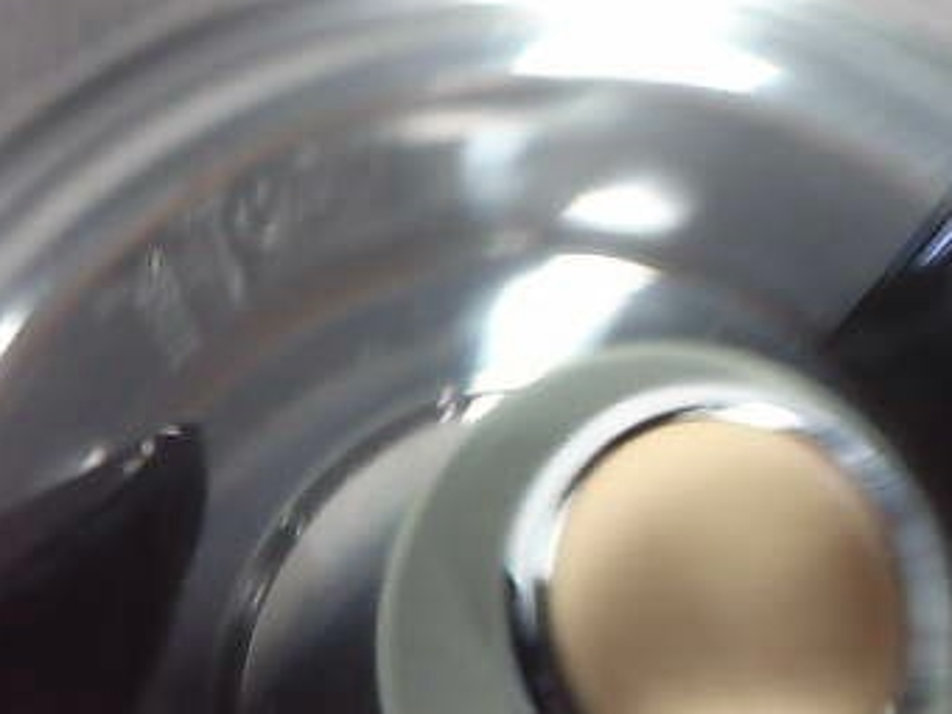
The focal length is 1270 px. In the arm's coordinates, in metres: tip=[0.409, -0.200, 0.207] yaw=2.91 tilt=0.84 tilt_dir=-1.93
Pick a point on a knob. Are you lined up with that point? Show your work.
Knob: at (687, 603)
Going straight down, the gripper lands at: (626, 475)
Error right in the picture: about 0.006 m
Error up in the picture: about -0.013 m
Picture right, in the arm's axes = (cos(yaw), sin(yaw)) = (cos(2.91), sin(2.91)) = (-0.973, 0.230)
Picture up, in the arm's axes = (-sin(yaw), cos(yaw)) = (-0.230, -0.973)
Move = error right * picture right + error up * picture up = 0.006 * (-0.973, 0.230) + (-0.013) * (-0.230, -0.973) = (-0.003, 0.014) m
Goal = tip + move = (0.409, -0.200) + (-0.003, 0.014) = (0.406, -0.186) m
Length of the move = sqrt((-0.003)^2 + 0.014^2) = 0.014 m
Lined up (within 0.02 m)? 0.014 < 0.02, so yes
